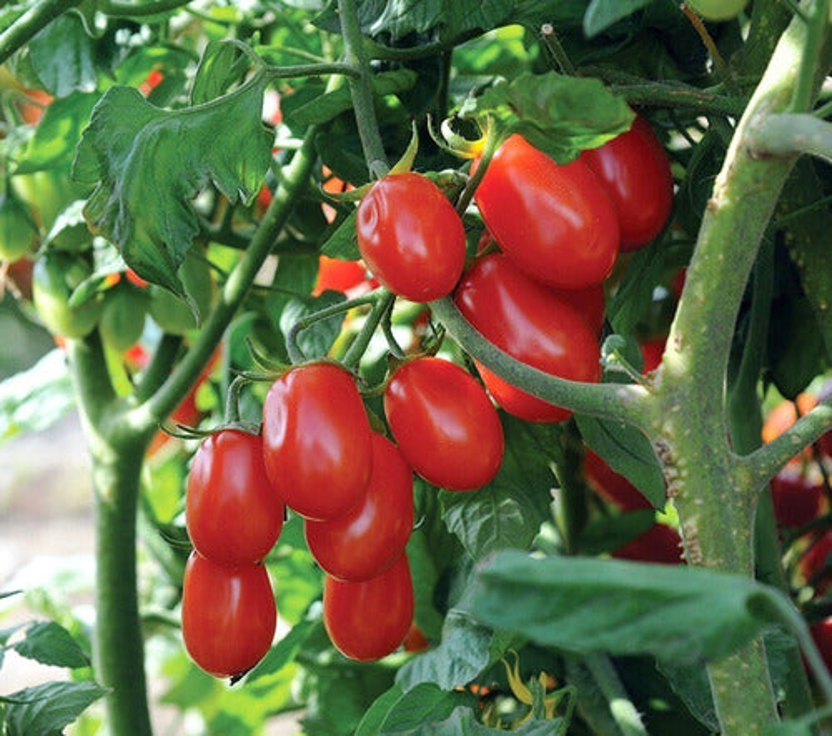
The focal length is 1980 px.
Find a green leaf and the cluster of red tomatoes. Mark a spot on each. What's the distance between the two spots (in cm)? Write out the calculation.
Green leaf: pixel (621, 605), depth ≈ 46.6 cm
Cluster of red tomatoes: pixel (418, 393), depth ≈ 63.0 cm
Gap across the image ≈ 6.7 cm
Depth gap = 63.0 - 46.6 = 16.4 cm
Total distance = sqrt(gap across the image^2 + depth gap^2) = sqrt(6.7^2 + 16.4^2) = 17.7 cm
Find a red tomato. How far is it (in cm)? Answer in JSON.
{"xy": [526, 333], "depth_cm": 61.8}
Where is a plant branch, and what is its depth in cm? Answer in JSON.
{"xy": [232, 288], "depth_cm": 77.7}
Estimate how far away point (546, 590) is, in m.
0.465
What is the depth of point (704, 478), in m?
0.567
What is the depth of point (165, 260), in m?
0.627
